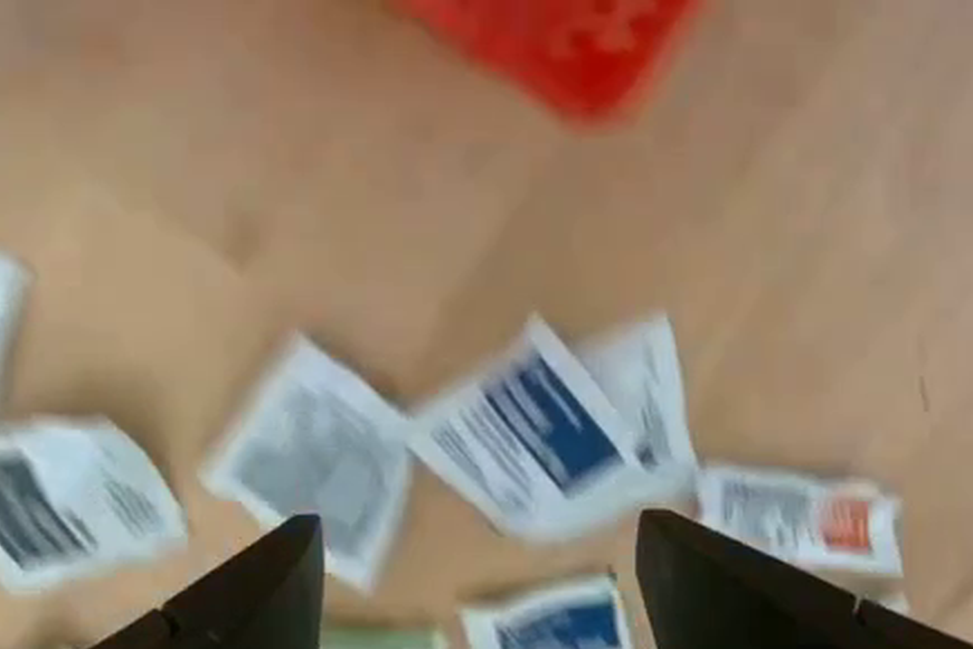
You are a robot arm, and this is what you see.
**Once the picture is given a quarter turn to the left, is the dark blue label at x=540, y=410 positioned higher or lower than the white packet at x=309, y=457?**
higher

**Suppose the image is rotated so its left edge becomes the top edge. Would the white packet at x=309, y=457 be below or above the dark blue label at x=540, y=410?**
above

